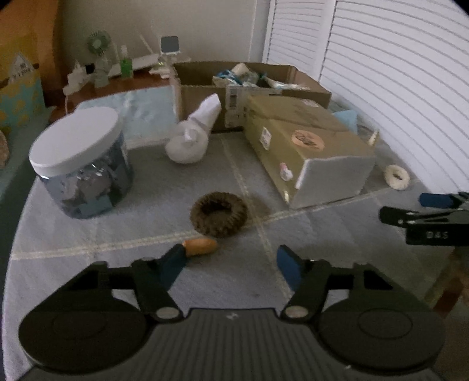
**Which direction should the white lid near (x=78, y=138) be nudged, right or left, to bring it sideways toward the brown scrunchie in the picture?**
Right

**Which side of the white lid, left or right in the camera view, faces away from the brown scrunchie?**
Left

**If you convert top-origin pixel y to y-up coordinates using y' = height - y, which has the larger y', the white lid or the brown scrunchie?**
The white lid

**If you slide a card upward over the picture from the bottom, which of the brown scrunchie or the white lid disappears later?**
The white lid

